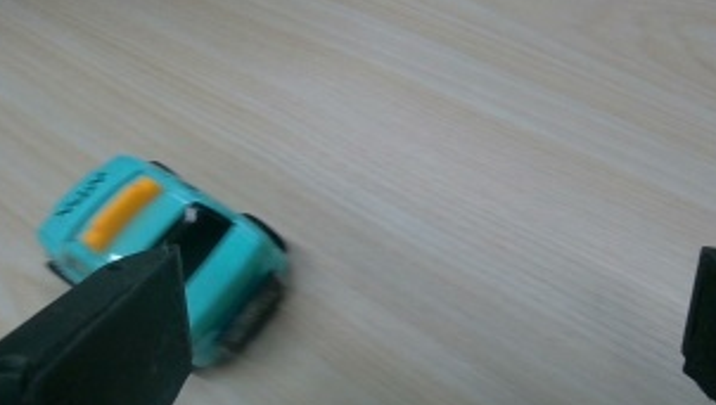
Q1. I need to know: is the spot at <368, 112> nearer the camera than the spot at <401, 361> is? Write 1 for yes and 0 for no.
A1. 0

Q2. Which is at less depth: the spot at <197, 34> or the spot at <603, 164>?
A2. The spot at <603, 164>.

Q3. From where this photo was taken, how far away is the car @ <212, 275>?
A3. 12.2 cm from the camera.

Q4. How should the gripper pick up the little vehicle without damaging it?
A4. Grip its sides gently

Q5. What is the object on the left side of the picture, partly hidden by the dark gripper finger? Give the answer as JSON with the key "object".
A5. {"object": "toy car"}

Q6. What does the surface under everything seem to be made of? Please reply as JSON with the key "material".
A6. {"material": "wood or wood-effect laminate"}

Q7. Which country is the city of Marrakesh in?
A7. Morocco

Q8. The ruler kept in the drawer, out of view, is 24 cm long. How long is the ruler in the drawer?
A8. 24 cm

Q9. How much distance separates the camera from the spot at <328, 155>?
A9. About 16.7 cm from the camera.

